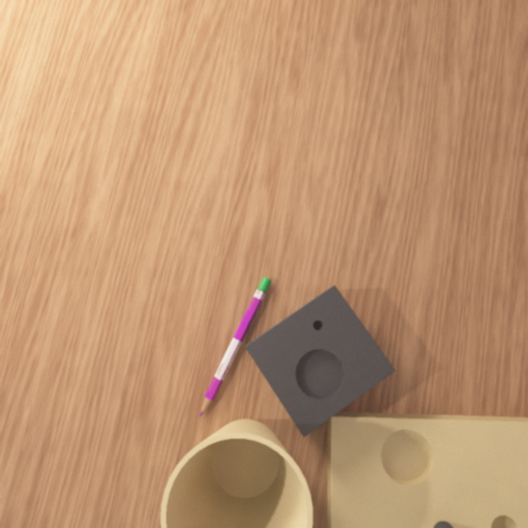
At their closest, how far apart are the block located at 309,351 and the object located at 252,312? 0.5 centimetres
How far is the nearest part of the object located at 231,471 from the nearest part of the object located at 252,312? 1.9 centimetres
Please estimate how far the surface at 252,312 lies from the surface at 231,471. 12.9 centimetres
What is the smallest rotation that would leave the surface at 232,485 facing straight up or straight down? 0 deg
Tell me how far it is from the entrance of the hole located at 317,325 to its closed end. 0.7 centimetres
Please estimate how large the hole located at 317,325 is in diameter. 0.8 centimetres
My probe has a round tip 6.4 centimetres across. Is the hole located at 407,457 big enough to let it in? No
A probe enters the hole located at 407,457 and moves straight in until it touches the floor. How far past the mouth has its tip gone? 0.8 centimetres
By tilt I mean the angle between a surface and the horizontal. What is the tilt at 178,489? 82 deg
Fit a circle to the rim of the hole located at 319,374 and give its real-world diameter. 3.7 centimetres
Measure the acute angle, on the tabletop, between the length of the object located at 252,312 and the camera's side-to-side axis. 64 deg
